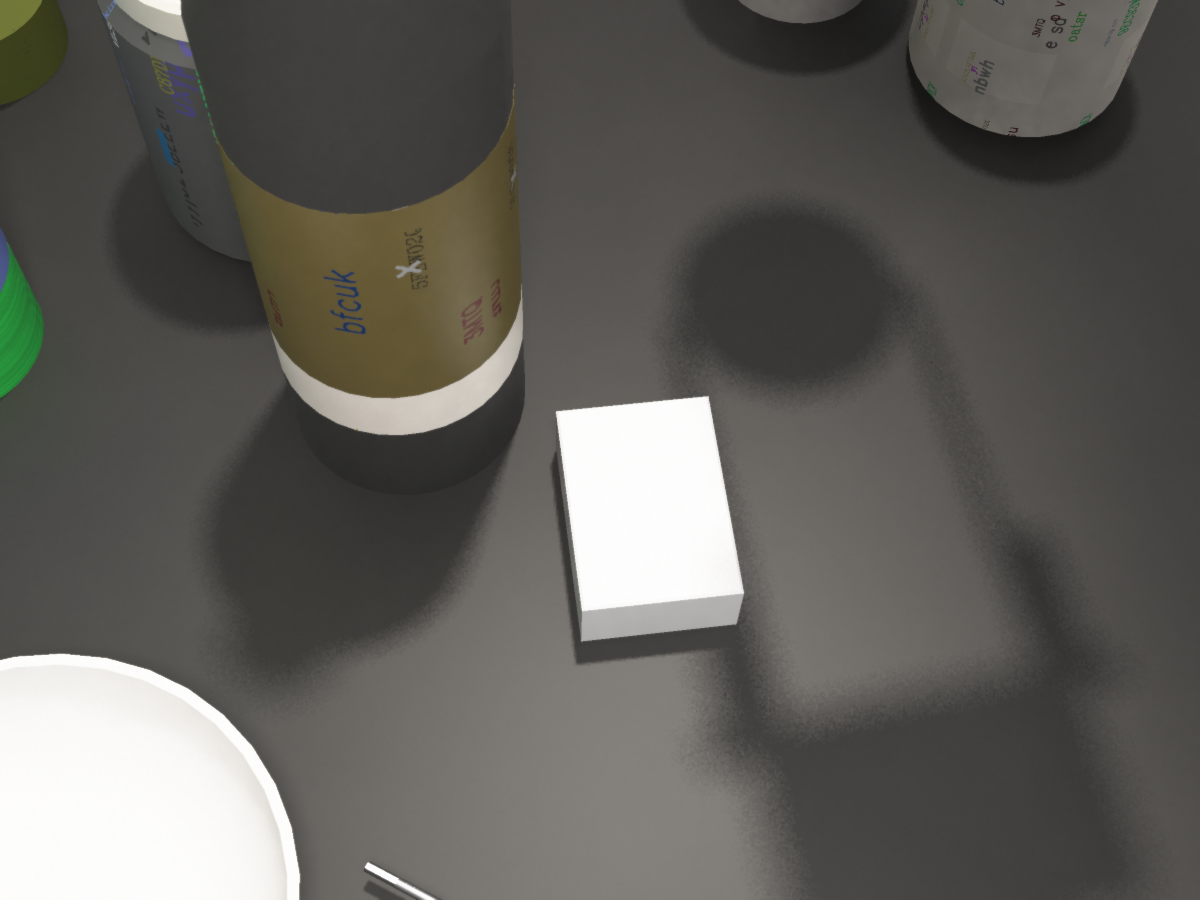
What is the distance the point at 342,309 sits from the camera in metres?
0.436

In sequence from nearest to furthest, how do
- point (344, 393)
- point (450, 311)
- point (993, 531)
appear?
point (450, 311)
point (344, 393)
point (993, 531)

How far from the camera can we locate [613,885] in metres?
0.473

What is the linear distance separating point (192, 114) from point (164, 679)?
0.170 metres

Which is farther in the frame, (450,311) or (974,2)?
(974,2)

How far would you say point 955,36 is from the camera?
0.573 meters

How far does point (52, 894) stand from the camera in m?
0.464

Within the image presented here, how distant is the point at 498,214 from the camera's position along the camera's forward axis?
17.00 inches

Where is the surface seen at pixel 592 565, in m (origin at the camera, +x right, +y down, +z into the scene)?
(-0.002, 0.034, 0.492)

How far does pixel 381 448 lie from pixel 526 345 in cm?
7.7

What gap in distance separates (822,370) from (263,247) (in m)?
0.207

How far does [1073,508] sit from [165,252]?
316 mm

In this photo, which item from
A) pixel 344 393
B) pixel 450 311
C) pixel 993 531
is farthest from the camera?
pixel 993 531

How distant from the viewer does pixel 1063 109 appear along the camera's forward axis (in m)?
0.585

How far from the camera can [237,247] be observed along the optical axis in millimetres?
558

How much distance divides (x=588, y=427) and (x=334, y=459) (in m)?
0.081

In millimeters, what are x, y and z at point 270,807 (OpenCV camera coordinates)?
(-87, 94, 436)

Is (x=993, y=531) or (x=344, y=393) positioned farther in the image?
(x=993, y=531)

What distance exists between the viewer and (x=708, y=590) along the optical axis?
0.488m

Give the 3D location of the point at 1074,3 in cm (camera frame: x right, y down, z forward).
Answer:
(15.3, -14.4, 53.7)

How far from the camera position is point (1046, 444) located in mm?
544

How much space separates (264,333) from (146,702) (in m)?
0.147

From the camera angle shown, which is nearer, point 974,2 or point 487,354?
point 487,354
